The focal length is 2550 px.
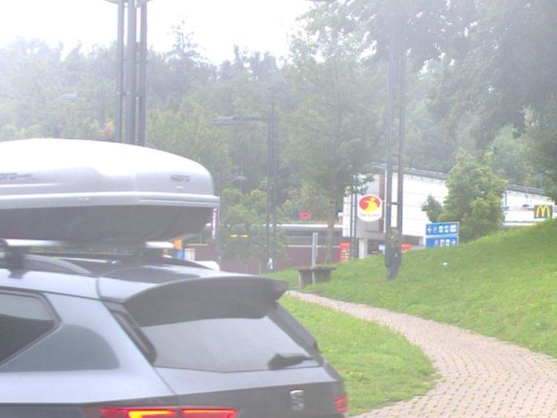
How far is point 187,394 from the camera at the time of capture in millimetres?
9088

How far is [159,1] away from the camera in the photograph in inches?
917

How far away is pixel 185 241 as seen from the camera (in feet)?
31.9

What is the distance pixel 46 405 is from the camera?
922 centimetres

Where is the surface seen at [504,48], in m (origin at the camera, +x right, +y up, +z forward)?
(4.37, 3.08, 49.38)

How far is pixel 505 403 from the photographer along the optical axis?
23499mm

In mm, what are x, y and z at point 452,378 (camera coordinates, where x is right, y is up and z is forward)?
(1749, -1698, 25571)

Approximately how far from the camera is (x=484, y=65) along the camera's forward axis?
5697 centimetres

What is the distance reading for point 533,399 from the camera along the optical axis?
77.7 ft

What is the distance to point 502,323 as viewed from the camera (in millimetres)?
34985

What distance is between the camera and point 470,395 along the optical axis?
80.1 ft
